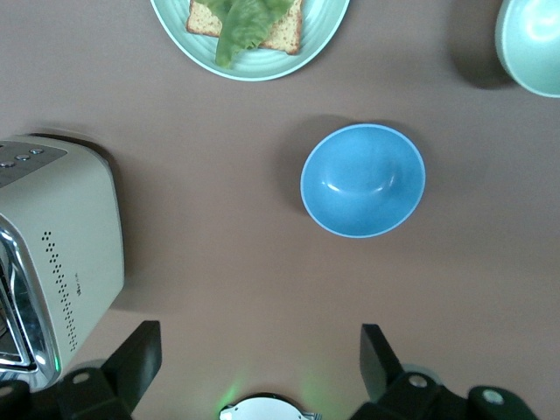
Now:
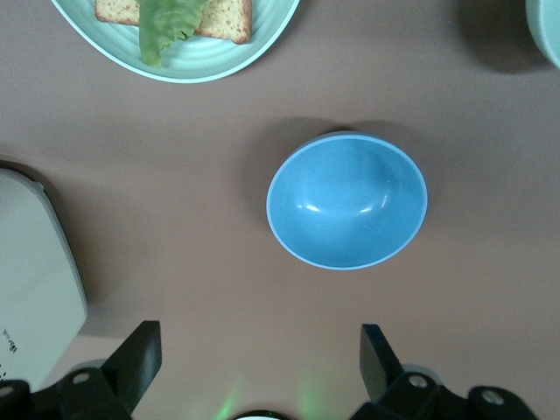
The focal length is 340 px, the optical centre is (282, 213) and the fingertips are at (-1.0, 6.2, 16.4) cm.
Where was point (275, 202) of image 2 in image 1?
[308, 177]
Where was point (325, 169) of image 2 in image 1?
[347, 153]
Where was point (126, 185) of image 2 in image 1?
[179, 166]
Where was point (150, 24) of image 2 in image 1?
[228, 36]
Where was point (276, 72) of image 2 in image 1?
[314, 78]
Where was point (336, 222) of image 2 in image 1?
[351, 200]
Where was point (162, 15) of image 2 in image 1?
[239, 29]
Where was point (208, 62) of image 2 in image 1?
[264, 67]
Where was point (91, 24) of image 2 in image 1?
[180, 34]
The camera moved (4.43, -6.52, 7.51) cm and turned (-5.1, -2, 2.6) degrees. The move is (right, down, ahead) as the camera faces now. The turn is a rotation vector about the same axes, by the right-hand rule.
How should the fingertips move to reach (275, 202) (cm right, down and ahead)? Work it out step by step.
Match in image 1: (308, 177)
Lens distortion: small
With the camera's turn undone = (308, 177) rotated by (5.1, 2, -2.6) degrees = (318, 144)
Parallax in y = 144 - 202 = -58 px
Pixels from centre = 144 - 213 = -69 px
Depth = (focal length * move down - pixels from centre * move ahead) / parallax = (340 * (-6.52) - (-69) * 7.51) / (-58) = (-2216.8 - (-518.19)) / (-58) = -1698.61 / (-58) = 29.3 cm
Right of the camera = (x - centre x) * depth / focal length = (275 - 282) * 29.3 / 340 = -0.6 cm
Down from the camera = (y - centre y) * depth / focal length = (202 - 213) * 29.3 / 340 = -0.9 cm
From the fingertips = (right, down, depth) - fingertips = (-0.6, -0.9, 29.3) - (-1.0, 6.2, 16.4) = (0.4, -7.1, 12.9) cm
Would the fingertips close on that exact spot? no
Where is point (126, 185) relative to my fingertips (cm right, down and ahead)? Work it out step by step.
Match in image 1: (179, 166)
Lens distortion: small
With the camera's turn undone = (179, 166) rotated by (5.1, 2, -2.6) degrees = (188, 140)
Parallax in x = 188 - 126 = 62 px
Pixels from centre = 188 - 282 = -94 px
Depth = (focal length * move right - pixels from centre * move ahead) / parallax = (340 * 4.43 - (-94) * 7.51) / 62 = (1506.2 - (-705.94)) / 62 = 2212.14 / 62 = 35.7 cm
Right of the camera: about -16.6 cm
Down from the camera: about -3.0 cm
From the fingertips = (right, down, depth) - fingertips = (-16.6, -3.0, 35.7) - (-1.0, 6.2, 16.4) = (-15.6, -9.2, 19.3) cm
Would the fingertips close on that exact spot? no
